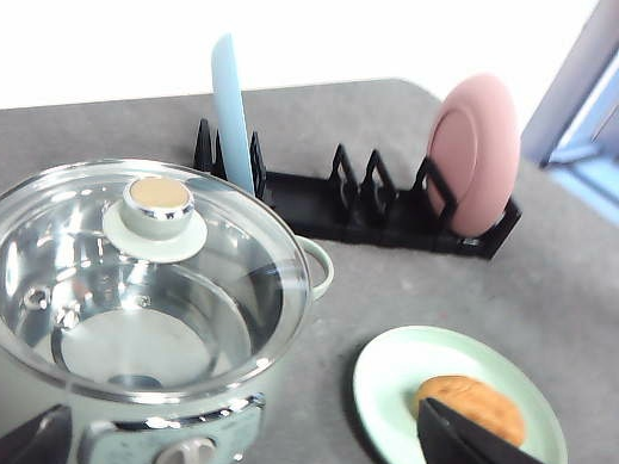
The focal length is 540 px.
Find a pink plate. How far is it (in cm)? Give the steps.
Location: (472, 154)
Edge pixels: (455, 234), (492, 74)
Span in pixels = sqrt((492 - 455)^2 + (234 - 74)^2) = 164 px
Actual span ≈ 19.2 cm
Depth = focal length * actual span / span in pixels = 540 * 19.2 / 164 = 63.2 cm
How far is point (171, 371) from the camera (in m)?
0.457
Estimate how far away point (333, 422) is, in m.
0.496
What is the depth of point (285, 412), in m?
0.493
